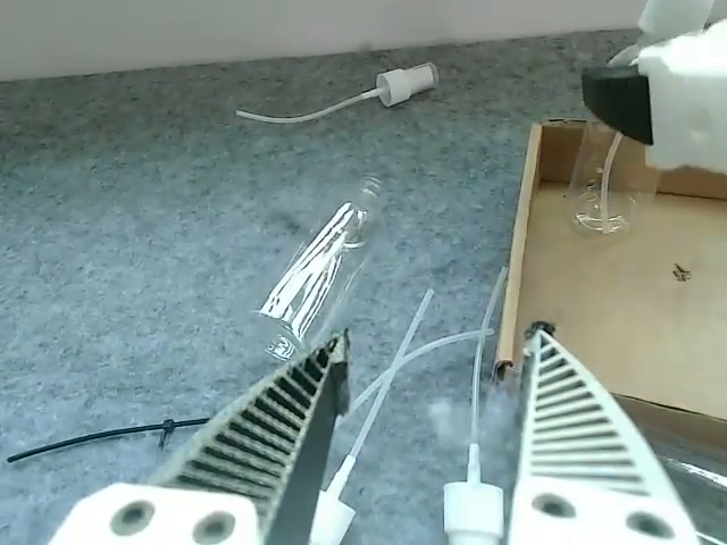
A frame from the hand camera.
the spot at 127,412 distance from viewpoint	24.6 cm
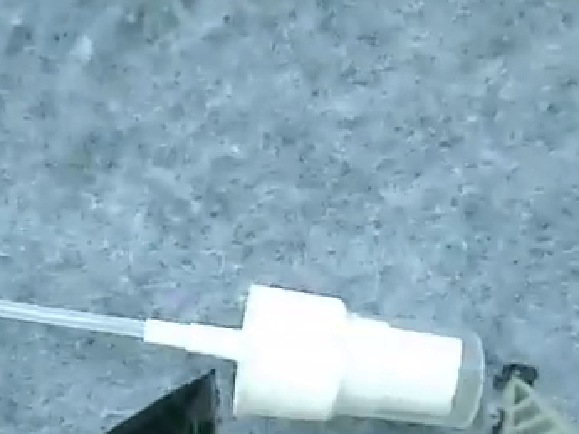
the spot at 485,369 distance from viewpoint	14.0 cm
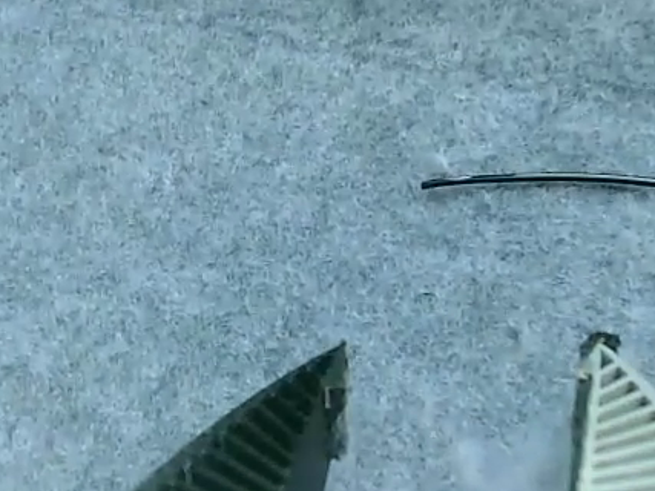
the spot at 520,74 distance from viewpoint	18.1 cm
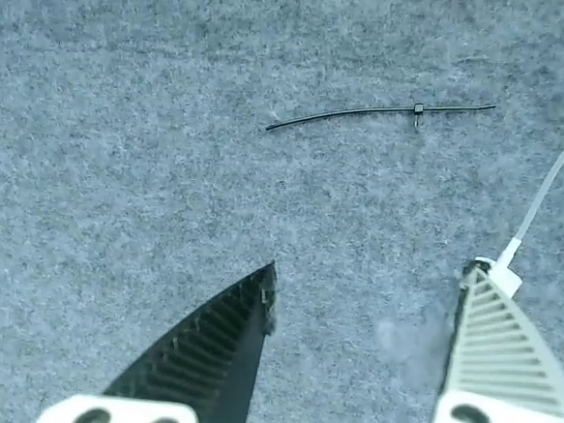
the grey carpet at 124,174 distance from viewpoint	24.8 cm
